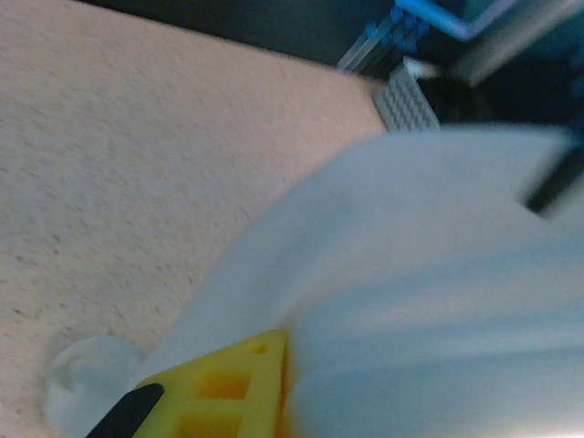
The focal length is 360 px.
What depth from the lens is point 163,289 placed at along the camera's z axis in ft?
0.97

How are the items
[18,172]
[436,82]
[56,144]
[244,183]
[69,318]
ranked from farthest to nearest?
[436,82], [244,183], [56,144], [18,172], [69,318]

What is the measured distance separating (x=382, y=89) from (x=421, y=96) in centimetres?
8.1

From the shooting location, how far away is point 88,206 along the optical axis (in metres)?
0.29

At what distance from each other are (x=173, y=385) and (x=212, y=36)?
0.49 metres

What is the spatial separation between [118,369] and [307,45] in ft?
1.62

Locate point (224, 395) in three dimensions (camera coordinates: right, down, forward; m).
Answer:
(-0.014, 0.037, 0.073)

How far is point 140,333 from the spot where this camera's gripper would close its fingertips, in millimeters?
221

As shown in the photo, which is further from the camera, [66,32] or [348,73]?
[348,73]

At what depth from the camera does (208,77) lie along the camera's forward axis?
432 millimetres

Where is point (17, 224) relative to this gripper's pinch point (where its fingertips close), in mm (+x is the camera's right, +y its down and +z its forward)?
(-202, -30, 164)

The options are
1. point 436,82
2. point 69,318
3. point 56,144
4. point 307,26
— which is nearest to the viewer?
point 69,318

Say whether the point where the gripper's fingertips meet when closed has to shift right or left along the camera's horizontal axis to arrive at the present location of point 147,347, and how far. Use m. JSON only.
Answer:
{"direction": "left", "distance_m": 0.112}

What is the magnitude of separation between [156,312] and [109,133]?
172 mm

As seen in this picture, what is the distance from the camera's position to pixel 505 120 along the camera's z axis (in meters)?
0.68

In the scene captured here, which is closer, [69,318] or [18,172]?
[69,318]

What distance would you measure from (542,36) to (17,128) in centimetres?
79.2

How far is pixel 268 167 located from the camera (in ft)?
1.39

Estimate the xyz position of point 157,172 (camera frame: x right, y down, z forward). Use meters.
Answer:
(-0.128, -0.043, 0.338)

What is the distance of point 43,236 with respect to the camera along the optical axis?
26.3 centimetres

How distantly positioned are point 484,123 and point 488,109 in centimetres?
4.2

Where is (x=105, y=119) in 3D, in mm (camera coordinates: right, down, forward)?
(-176, -94, 332)

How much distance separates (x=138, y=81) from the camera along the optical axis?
0.37 meters

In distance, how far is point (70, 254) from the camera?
0.881 feet

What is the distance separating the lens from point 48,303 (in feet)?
0.81

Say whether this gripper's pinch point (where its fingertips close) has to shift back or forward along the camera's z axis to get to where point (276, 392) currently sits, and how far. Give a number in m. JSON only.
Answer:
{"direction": "back", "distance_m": 0.030}

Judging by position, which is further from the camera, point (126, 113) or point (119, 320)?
point (126, 113)
